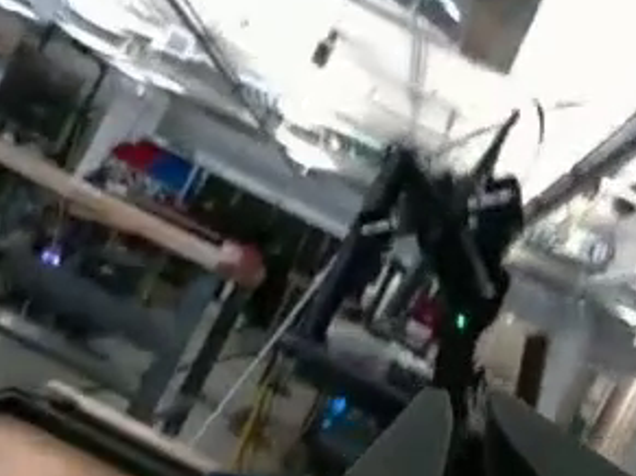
<question>Estimate how far from the lens pixel (431, 217) is.</question>
<answer>0.75 m</answer>
<question>how far away is pixel (156, 101) from pixel (158, 44)</question>
<answer>0.36 m</answer>
<question>Pixel (525, 9) is how far from the camera?</question>
<answer>3.19 m</answer>
